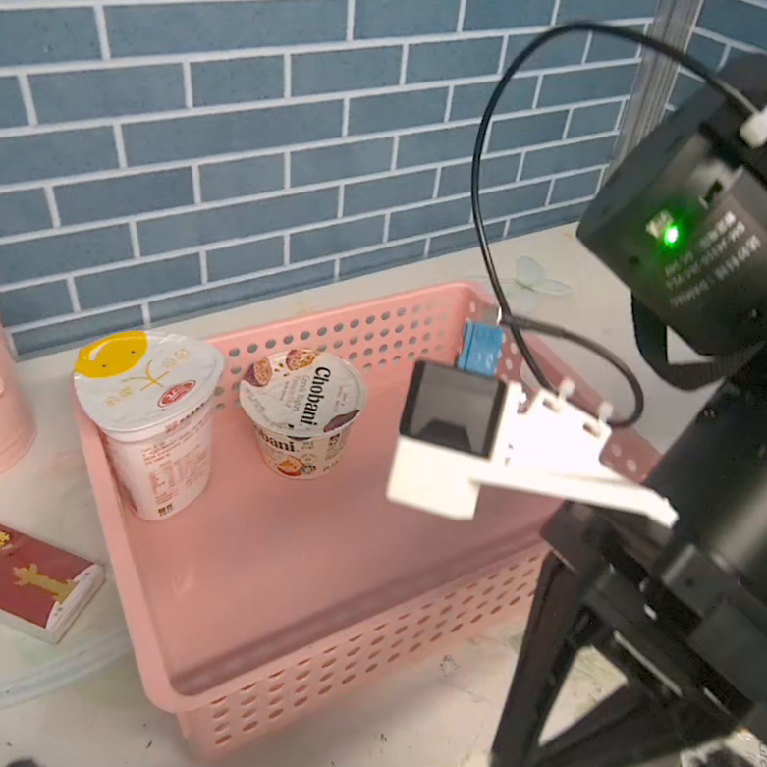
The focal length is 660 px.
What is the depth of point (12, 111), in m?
0.50
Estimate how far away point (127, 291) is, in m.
0.64
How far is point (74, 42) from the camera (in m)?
0.50
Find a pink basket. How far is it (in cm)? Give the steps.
Position in the image: (297, 587)
Opposite edges: (263, 327), (377, 678)
Apparent span = sqrt((377 - 263)^2 + (678 - 327)^2) = 369 px
True span ≈ 25.2 cm
Distance from the camera = focal length * true span / apparent span = 660 * 25.2 / 369 = 45.1 cm
